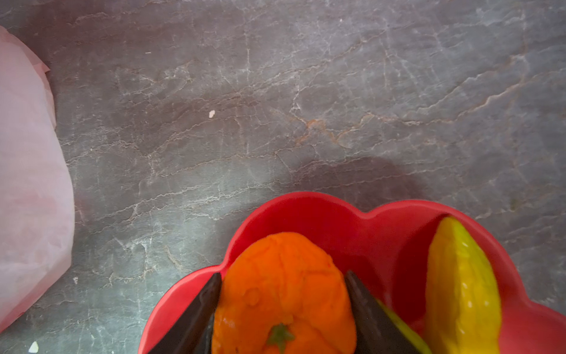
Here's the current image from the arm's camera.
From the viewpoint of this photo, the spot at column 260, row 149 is 17.9 cm away.
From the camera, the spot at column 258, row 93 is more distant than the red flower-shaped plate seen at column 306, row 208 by 6.5 cm.
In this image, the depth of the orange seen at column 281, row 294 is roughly 7.3 cm.
